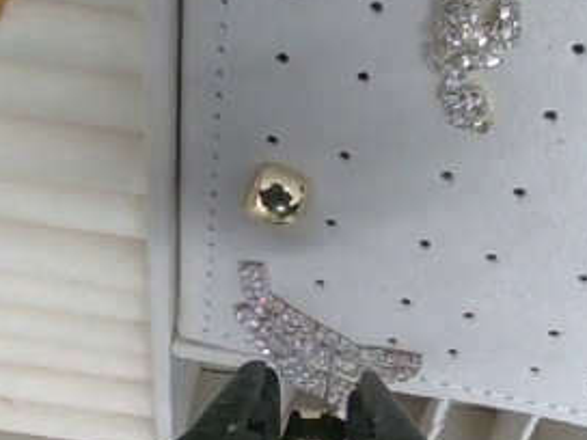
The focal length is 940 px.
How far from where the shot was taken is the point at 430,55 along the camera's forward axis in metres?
0.13

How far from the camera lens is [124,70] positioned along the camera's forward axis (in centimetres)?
15.1

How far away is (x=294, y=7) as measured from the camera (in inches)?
5.17

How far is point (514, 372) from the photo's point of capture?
0.18 m

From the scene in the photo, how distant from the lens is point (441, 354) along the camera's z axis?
18.2 centimetres

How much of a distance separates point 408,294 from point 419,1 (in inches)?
2.46

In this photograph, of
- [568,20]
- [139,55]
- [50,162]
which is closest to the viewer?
[568,20]

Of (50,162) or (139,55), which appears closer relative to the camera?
(139,55)

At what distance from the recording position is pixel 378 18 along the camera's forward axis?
0.426 feet

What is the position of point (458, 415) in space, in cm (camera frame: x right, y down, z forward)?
(4.1, 4.8, 22.7)

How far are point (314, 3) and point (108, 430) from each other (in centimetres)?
14.5

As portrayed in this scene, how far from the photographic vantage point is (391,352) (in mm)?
183

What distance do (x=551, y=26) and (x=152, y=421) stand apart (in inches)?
5.83

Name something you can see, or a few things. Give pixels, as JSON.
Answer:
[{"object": "small stud", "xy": [309, 436]}]

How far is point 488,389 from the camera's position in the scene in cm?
18.7

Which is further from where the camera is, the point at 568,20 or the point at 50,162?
the point at 50,162

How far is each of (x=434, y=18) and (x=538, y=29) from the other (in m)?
0.01

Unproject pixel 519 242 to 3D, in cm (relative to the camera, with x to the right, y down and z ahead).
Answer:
(3.8, 0.4, 15.7)
